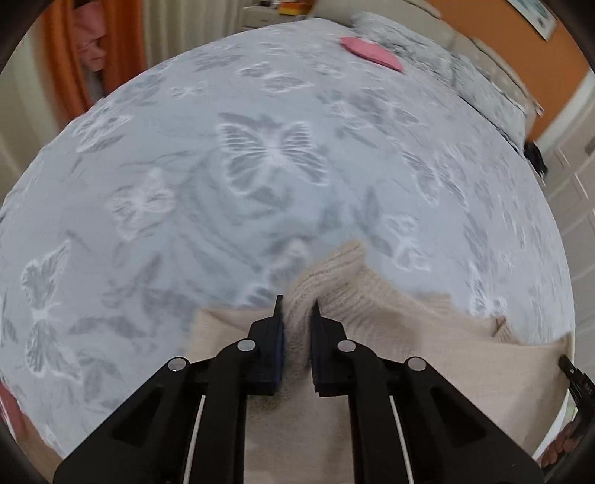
In this picture, how far from the camera is the point at (213, 170)? Give it in cm. Reply in plain English. Close to 20.4 cm.
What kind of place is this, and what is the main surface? A bedroom, on a bed
Depth-wise, which is further back, the point at (334, 419) or the beige knit sweater located at (427, 335)? Reply in plain English. The beige knit sweater located at (427, 335) is the more distant one.
Relative to the camera, is the point at (260, 432) nearer than the point at (292, 64)? Yes or no? Yes.
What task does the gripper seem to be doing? Handling or folding a garment
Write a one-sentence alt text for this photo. A black gripper pinches a piece of beige knit fabric over a bed with a butterfly-patterned cover.
From where this photo was taken, how far away is the point at (185, 371)? Give it in cm. Reply in plain English. The camera is 6.2 cm from the point at (185, 371).
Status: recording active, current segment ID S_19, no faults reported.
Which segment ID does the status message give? The status message gives segment ID S_19.
